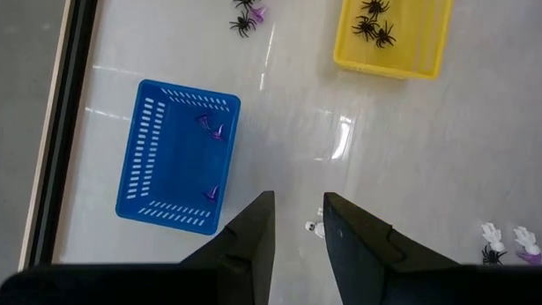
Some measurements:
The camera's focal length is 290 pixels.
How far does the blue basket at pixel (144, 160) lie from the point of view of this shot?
About 13.3 inches
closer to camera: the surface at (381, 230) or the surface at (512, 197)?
The surface at (381, 230)
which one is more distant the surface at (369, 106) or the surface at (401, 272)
The surface at (369, 106)
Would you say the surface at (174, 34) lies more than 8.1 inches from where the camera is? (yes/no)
Yes
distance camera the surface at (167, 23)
About 14.5 inches
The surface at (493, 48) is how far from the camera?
About 13.9 inches
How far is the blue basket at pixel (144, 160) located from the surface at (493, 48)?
About 17.8 inches
